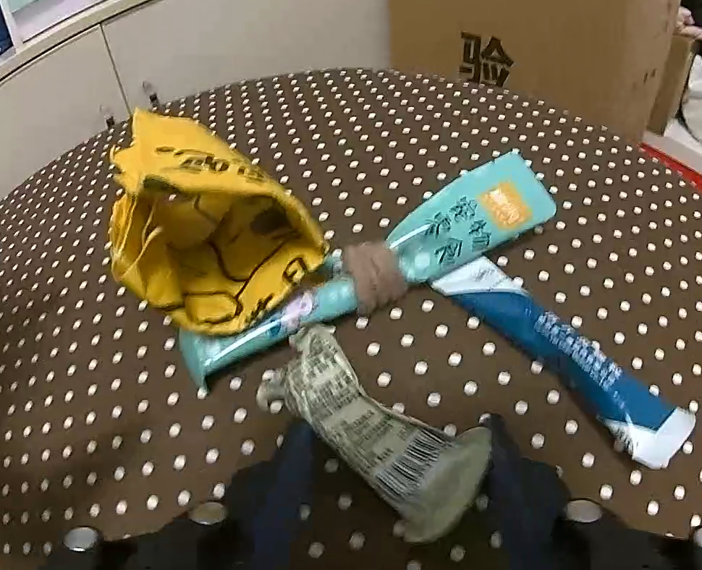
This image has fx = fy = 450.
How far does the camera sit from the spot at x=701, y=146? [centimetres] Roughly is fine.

Roughly 76 cm

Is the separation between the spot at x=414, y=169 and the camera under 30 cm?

Yes

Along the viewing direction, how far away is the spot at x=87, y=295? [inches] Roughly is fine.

Roughly 7 in

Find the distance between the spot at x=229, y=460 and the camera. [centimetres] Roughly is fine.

Roughly 13 cm

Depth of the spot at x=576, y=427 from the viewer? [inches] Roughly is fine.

Roughly 5 in

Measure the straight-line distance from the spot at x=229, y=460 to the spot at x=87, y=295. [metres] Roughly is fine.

Roughly 0.11 m

